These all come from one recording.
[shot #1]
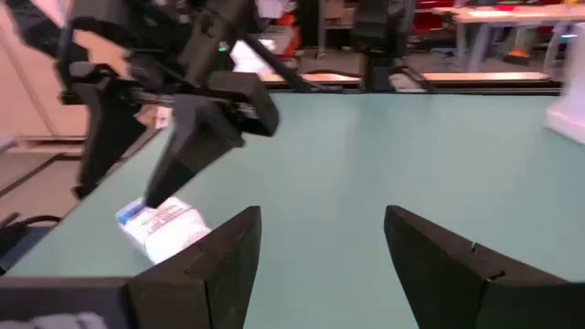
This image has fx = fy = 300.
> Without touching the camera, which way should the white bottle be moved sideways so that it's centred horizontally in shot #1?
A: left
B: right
B: right
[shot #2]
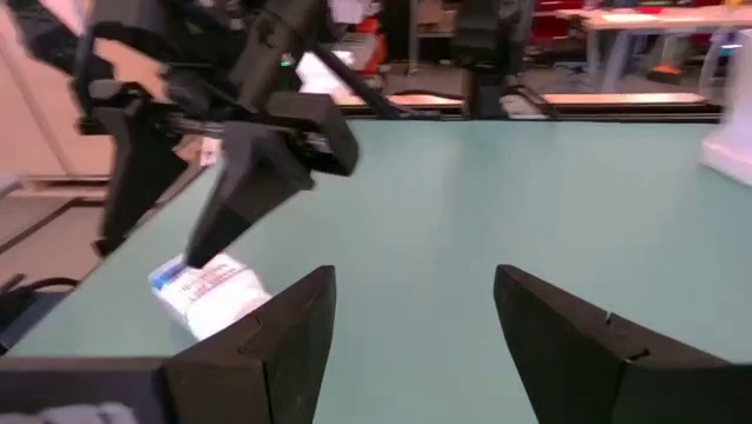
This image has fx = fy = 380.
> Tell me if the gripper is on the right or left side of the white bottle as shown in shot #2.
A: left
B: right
B: right
